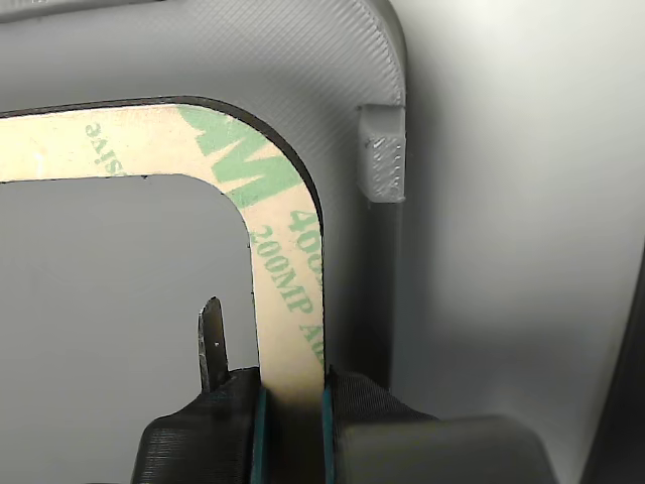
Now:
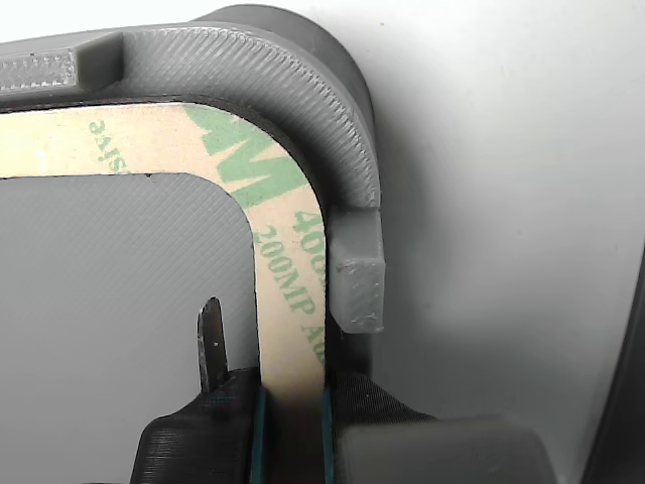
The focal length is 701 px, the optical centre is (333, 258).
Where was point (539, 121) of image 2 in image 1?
[554, 55]
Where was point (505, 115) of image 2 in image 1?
[523, 48]
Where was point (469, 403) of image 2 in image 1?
[493, 320]
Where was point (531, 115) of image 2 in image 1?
[546, 49]
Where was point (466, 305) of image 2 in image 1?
[490, 222]
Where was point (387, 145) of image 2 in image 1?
[417, 72]
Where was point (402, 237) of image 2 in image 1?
[431, 156]
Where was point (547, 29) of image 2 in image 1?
out of view
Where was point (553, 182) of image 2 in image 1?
[568, 110]
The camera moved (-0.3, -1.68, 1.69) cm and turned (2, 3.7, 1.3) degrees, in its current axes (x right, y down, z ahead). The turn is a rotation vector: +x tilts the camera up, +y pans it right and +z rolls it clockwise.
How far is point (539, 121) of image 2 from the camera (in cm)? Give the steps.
Match in image 1: (554, 55)
Lens distortion: too large to triangulate
Depth by eye ~ 16.3 cm
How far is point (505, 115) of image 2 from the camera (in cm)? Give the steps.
Match in image 1: (523, 48)
Lens distortion: too large to triangulate
Depth by eye ~ 16.3 cm
